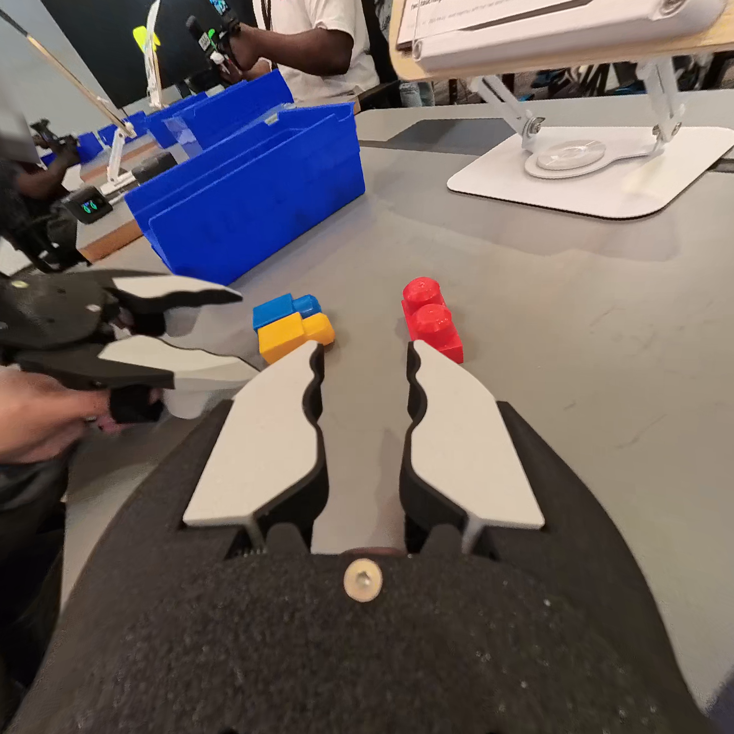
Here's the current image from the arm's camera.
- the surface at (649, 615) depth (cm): 4.9
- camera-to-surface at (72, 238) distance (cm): 174.2
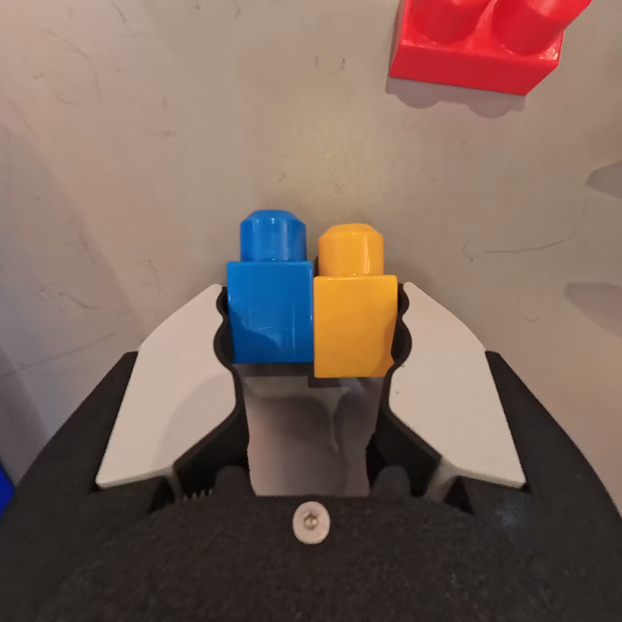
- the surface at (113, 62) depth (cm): 13.9
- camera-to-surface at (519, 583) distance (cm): 4.3
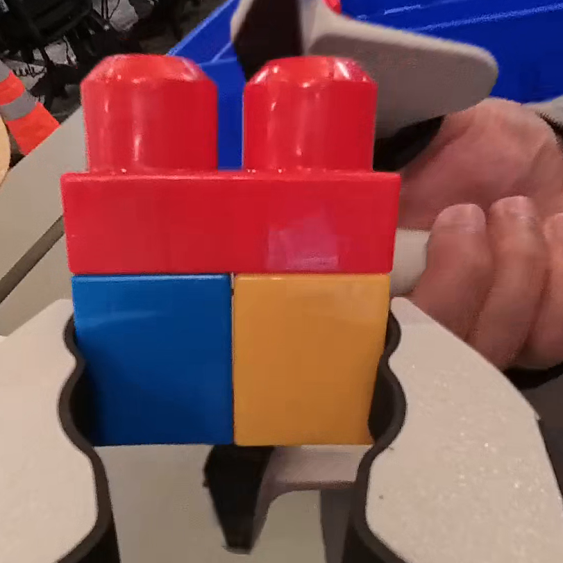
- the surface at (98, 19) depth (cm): 327.1
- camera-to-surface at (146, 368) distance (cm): 11.0
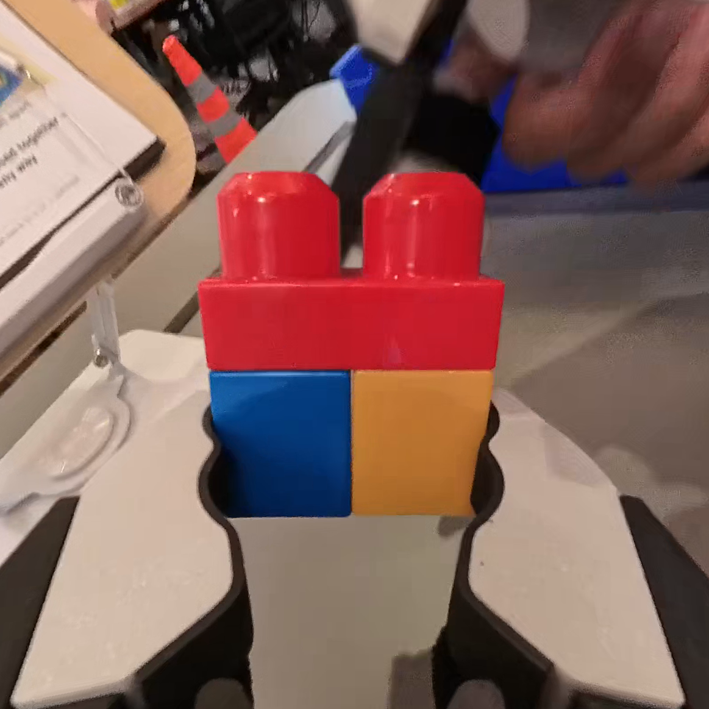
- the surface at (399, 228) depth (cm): 10.5
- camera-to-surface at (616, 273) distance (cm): 27.8
